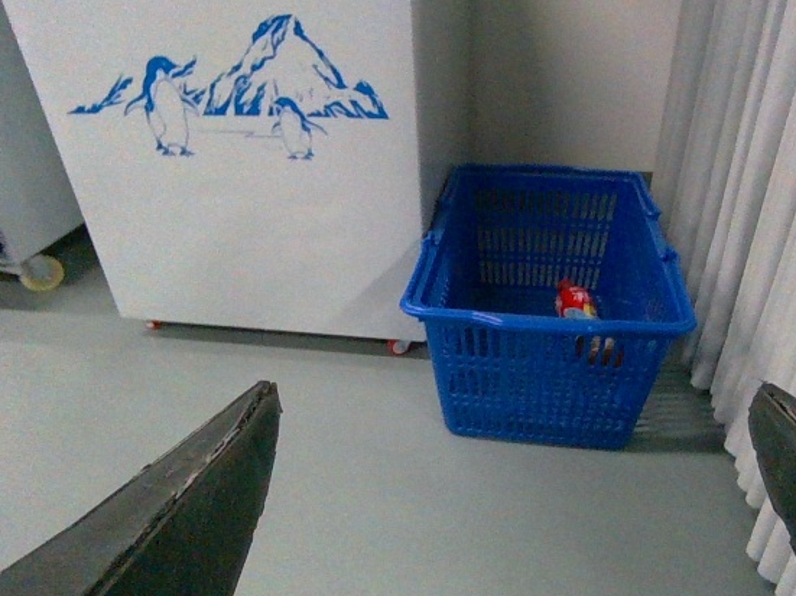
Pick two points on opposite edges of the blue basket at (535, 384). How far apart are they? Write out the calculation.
True span: about 32.9 cm
Edges: (404, 295), (693, 316)
Apparent span = sqrt((693 - 404)^2 + (316 - 295)^2) = 290 px
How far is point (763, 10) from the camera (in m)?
0.671
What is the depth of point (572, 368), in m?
0.730
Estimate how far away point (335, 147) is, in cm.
75.9
